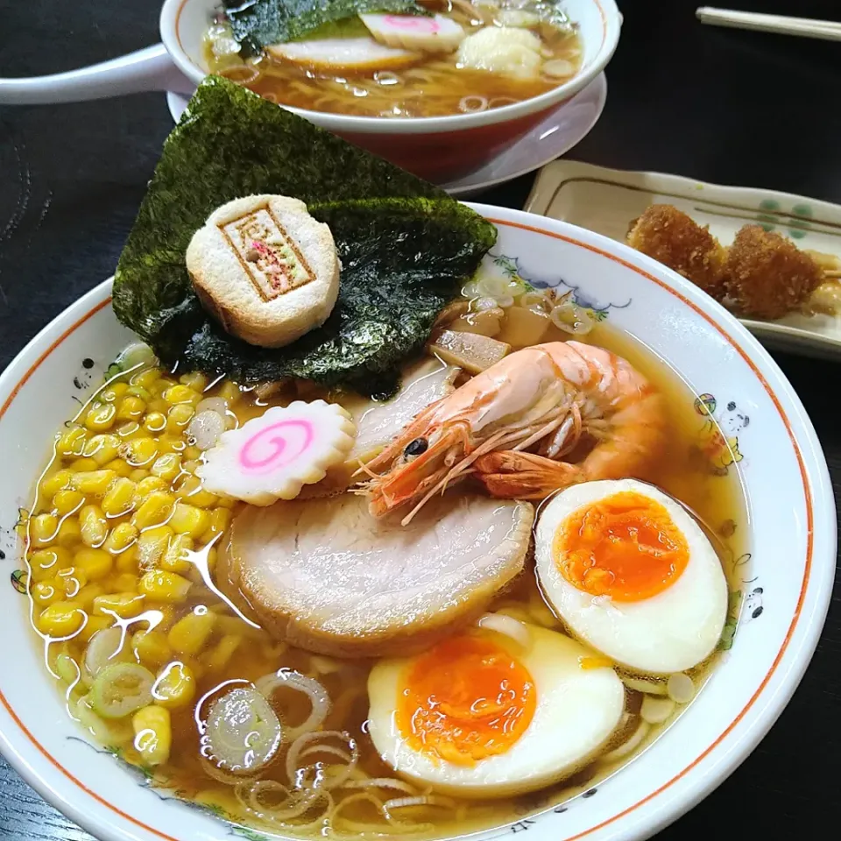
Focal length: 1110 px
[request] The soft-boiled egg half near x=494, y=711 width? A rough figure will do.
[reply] 4 centimeters
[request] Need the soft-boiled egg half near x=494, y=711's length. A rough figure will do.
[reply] 6 centimeters
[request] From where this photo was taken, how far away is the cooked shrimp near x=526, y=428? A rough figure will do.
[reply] 29 centimeters
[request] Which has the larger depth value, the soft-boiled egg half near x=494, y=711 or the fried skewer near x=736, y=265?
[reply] the fried skewer
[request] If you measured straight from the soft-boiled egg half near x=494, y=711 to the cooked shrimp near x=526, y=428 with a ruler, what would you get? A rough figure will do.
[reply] 8 centimeters
